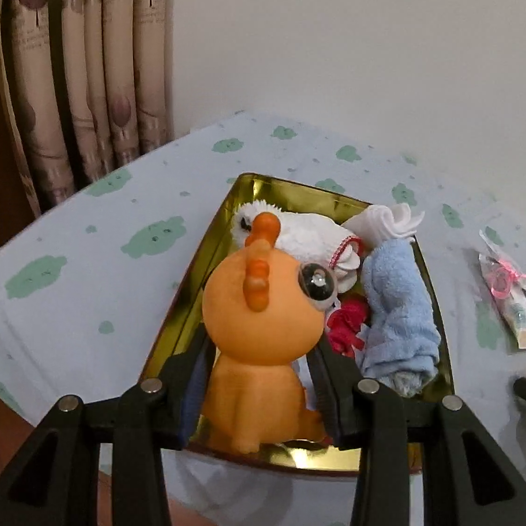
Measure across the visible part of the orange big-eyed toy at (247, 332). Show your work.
Physical size: about 3.8 cm
Opposite edges: (206, 329), (319, 338)
Size in pixels = sqrt((319 - 206)^2 + (338 - 329)^2) = 113 px
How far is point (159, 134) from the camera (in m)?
0.74
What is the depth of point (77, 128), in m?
0.52
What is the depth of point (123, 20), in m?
0.45
